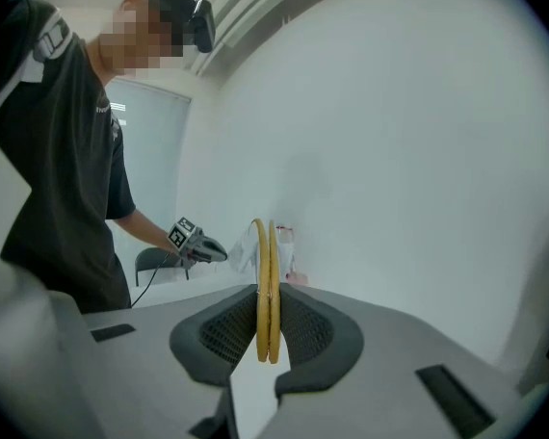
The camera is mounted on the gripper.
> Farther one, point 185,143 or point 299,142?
point 185,143
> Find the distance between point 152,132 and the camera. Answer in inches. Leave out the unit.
39.6
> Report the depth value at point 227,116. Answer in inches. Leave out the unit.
42.0
